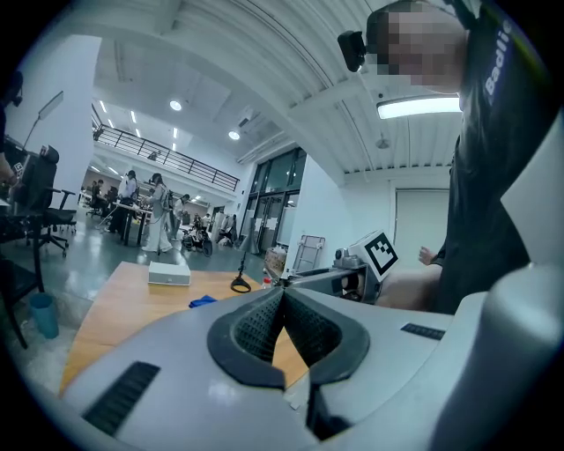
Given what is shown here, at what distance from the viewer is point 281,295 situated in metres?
0.097

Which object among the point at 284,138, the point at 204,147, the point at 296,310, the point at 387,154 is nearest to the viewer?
the point at 296,310

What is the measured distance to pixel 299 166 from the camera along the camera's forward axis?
4.196 metres

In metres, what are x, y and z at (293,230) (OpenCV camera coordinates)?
(0.279, 0.153, 3.504)

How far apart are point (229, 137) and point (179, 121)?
206.3cm

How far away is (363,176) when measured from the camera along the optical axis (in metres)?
2.557

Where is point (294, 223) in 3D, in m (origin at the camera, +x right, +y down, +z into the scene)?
(0.328, -0.035, 3.527)

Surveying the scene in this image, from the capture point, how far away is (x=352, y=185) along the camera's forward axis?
2701 mm

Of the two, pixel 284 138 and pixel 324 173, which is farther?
pixel 284 138

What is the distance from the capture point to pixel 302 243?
3192mm

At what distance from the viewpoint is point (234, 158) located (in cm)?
555.3

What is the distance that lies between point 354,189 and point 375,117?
1583mm

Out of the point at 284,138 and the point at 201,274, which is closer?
the point at 201,274

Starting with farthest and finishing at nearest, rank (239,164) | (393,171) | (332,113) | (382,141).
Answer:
(239,164)
(393,171)
(332,113)
(382,141)

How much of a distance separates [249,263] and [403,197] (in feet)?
12.867

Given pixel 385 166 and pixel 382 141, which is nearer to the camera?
pixel 382 141

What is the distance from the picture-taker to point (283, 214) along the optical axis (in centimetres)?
427.5

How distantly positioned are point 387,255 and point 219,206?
261.67 inches

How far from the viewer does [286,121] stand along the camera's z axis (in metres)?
1.576

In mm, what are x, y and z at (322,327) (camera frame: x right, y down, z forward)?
(23, 60, 64)

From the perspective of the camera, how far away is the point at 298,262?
3.136 meters

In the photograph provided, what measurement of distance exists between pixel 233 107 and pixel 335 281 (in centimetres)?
520.1

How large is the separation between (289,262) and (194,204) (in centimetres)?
492.4
